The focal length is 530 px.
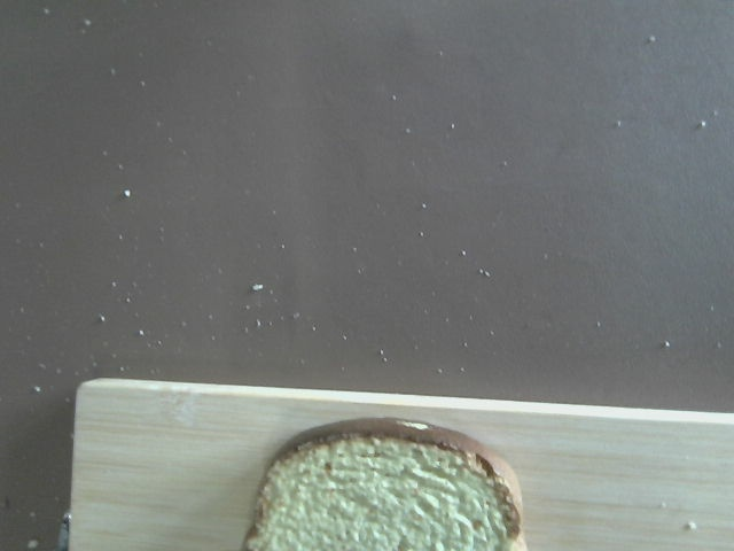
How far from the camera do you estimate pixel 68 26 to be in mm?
268

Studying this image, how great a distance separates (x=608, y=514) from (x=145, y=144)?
26.5 centimetres

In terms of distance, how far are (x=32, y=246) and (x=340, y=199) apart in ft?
0.52

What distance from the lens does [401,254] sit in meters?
0.24

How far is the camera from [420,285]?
241 mm

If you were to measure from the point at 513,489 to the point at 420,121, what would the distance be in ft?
0.53

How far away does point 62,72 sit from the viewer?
268 millimetres

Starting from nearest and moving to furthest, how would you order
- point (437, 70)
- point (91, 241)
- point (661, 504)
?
point (661, 504) → point (437, 70) → point (91, 241)

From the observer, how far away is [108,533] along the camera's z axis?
236mm

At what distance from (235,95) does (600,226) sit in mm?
179

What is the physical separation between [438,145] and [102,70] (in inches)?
6.78

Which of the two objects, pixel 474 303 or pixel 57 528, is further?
pixel 57 528

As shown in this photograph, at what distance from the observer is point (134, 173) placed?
261 millimetres

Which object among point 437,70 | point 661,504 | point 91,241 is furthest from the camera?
point 91,241

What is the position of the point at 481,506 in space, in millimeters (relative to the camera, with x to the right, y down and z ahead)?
(42, 87, 199)

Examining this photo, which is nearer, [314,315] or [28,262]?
[314,315]

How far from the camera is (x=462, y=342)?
23.8cm

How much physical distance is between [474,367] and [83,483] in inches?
7.21

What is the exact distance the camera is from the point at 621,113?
232 millimetres

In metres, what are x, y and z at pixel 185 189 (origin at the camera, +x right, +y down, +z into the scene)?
(-0.089, -0.041, 0.257)

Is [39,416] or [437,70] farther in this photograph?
[39,416]

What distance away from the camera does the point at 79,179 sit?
0.27m

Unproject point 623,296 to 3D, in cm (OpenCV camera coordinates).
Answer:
(11.0, 1.0, 22.9)
